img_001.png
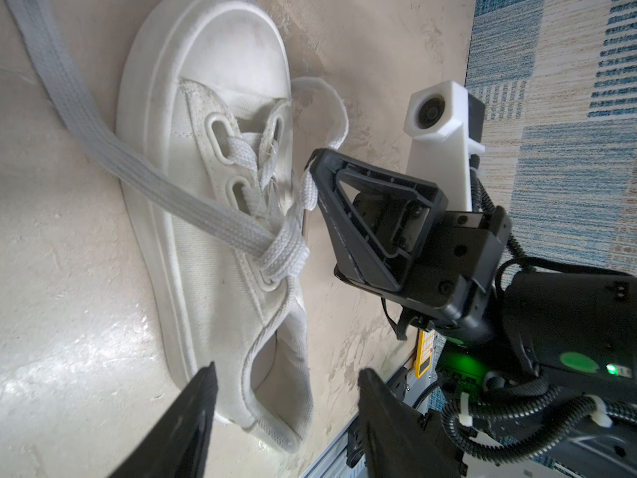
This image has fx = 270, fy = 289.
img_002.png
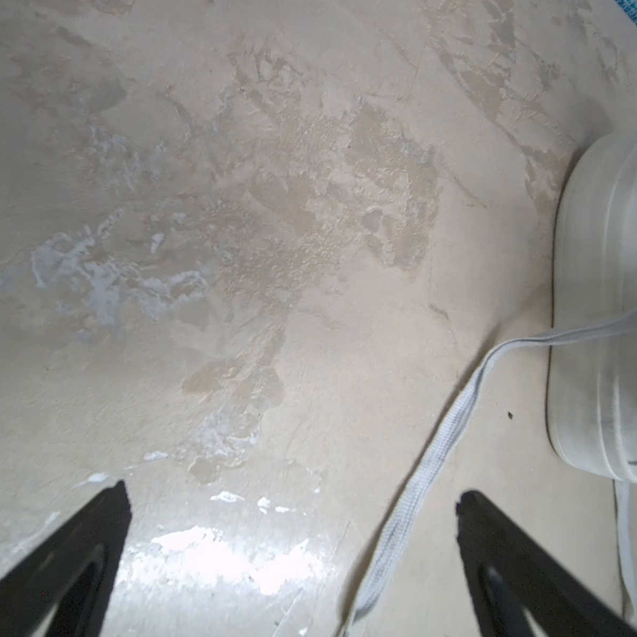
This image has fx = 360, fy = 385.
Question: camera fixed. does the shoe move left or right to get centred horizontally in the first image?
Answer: Right

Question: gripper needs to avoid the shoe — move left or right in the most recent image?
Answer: Left

